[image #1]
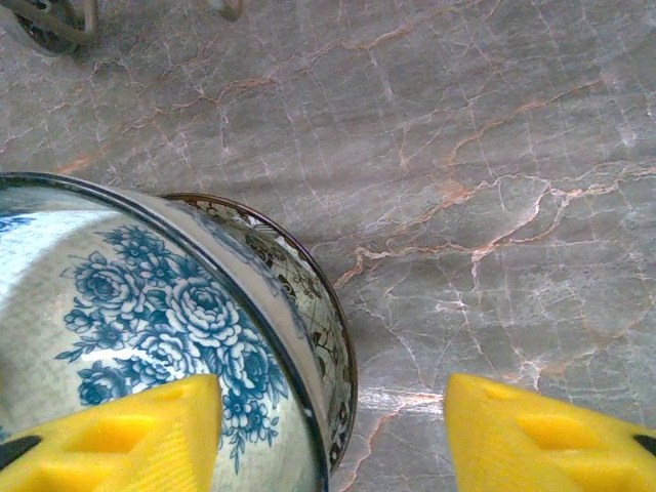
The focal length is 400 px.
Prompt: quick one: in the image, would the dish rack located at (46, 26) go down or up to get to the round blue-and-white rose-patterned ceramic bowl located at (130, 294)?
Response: down

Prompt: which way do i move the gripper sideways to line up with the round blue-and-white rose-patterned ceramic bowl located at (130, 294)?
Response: left

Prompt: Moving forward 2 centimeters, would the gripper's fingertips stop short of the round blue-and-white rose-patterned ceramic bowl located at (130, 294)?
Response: yes

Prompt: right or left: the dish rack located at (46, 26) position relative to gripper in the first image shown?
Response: left

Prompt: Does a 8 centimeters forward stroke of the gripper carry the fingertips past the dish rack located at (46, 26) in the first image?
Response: no

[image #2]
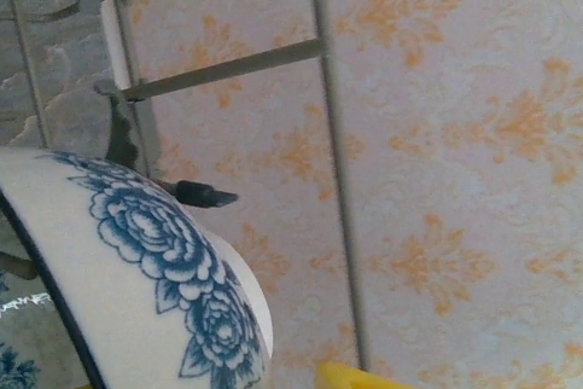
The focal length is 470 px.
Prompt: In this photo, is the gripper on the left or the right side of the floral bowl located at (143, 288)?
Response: right

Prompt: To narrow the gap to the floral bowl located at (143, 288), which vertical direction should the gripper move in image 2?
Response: up

